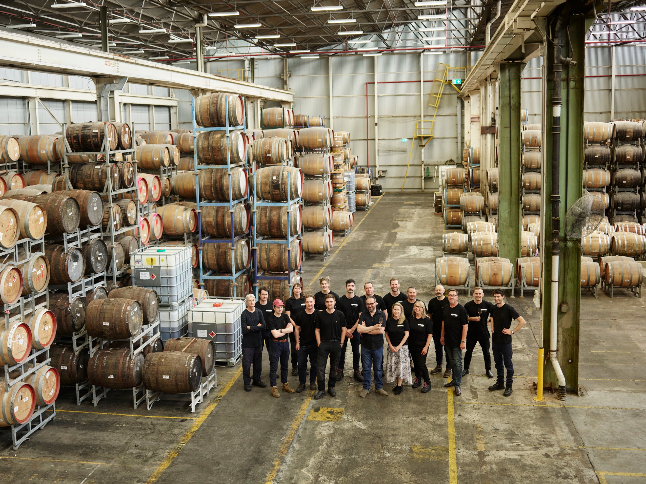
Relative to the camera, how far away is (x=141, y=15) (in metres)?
26.1

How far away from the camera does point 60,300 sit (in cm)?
949

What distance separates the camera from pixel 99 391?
9.77m

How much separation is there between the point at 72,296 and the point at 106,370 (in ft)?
4.51

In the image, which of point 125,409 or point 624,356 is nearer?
point 125,409

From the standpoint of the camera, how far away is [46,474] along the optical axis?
7.43m

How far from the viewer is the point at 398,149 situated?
123 feet

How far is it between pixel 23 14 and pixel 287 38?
1365 centimetres

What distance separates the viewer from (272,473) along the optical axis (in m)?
7.28

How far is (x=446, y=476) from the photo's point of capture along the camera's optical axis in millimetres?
7085

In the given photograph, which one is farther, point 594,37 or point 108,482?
point 594,37

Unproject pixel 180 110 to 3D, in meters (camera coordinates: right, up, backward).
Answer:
(-9.12, 8.44, -39.02)

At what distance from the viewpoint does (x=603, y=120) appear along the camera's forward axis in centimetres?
3433

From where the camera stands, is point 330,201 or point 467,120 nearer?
point 330,201

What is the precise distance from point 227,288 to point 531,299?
717 cm

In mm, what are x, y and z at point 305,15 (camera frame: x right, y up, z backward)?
(-786, 10381, -27901)

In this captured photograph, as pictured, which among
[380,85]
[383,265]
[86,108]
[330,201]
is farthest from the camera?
[380,85]

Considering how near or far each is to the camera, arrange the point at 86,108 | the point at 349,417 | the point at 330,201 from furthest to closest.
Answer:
1. the point at 86,108
2. the point at 330,201
3. the point at 349,417

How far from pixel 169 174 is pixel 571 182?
436 inches

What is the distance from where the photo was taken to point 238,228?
1357 centimetres

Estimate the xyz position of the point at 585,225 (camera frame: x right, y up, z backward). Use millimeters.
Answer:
(3840, 244, -8918)

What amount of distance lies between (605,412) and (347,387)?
376 cm

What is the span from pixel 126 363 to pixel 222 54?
31.8 m
